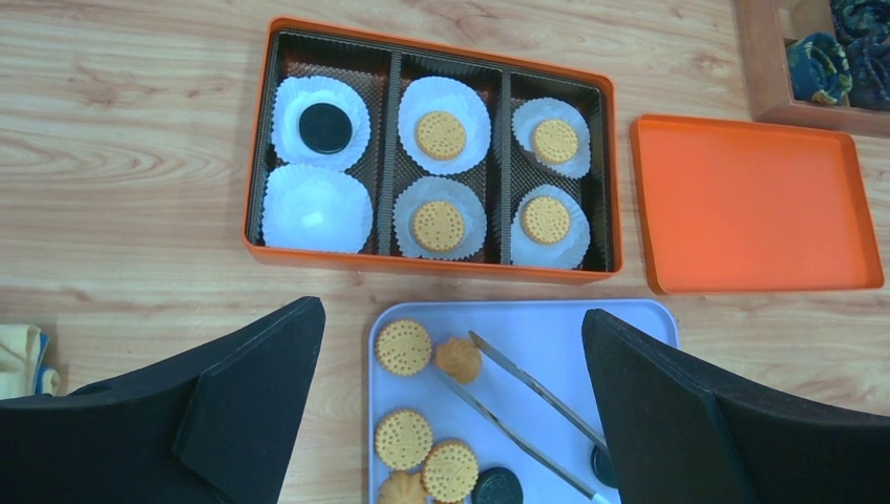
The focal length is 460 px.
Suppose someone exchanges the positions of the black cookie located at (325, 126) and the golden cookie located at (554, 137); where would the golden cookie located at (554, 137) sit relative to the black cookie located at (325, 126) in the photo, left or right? Left.
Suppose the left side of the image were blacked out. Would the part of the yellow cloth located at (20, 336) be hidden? Yes.
